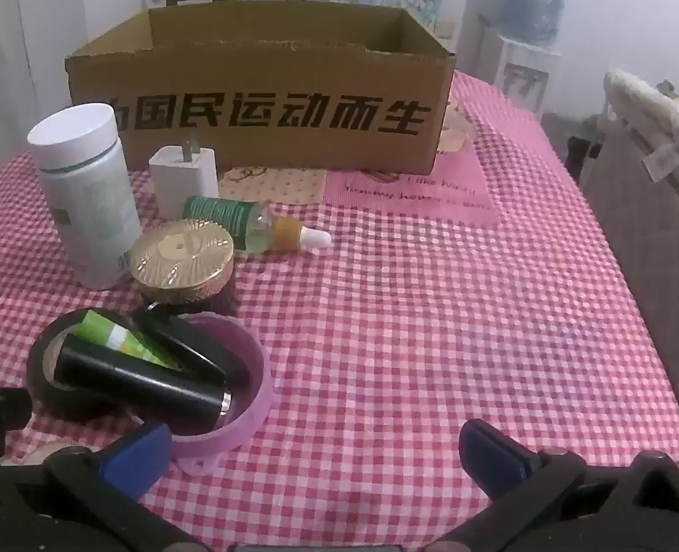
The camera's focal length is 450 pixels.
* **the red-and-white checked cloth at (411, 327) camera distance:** 9.5 inches
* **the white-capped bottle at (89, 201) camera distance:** 8.0 inches
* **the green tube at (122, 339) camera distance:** 6.8 inches
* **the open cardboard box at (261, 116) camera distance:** 12.5 inches
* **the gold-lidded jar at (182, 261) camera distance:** 8.2 inches
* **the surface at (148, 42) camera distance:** 16.8 inches
